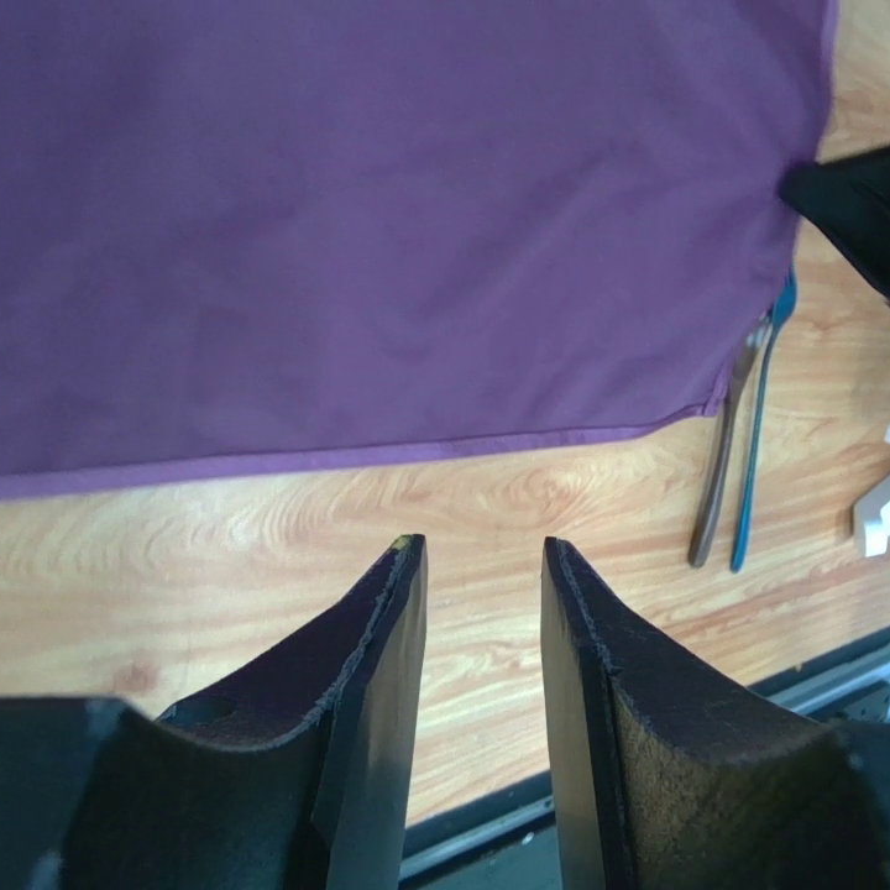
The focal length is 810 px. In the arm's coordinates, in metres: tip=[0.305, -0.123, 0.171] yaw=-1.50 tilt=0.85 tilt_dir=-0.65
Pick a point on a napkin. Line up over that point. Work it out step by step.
Napkin: at (242, 223)
Going straight down, the gripper lands at: (202, 401)
Error right in the picture ~ 0.018 m
Error up in the picture ~ 0.059 m
Picture right, in the arm's axes = (cos(yaw), sin(yaw)) = (cos(-1.50), sin(-1.50)) = (0.071, -0.997)
Picture up, in the arm's axes = (-sin(yaw), cos(yaw)) = (0.997, 0.071)
Move = error right * picture right + error up * picture up = 0.018 * (0.071, -0.997) + 0.059 * (0.997, 0.071) = (0.060, -0.014) m
Goal = tip + move = (0.305, -0.123) + (0.060, -0.014) = (0.365, -0.137) m
Length of the move = sqrt(0.060**2 + (-0.014)**2) = 0.062 m
Lined up to begin with (within 0.02 m)? 0.062 >= 0.02, so no
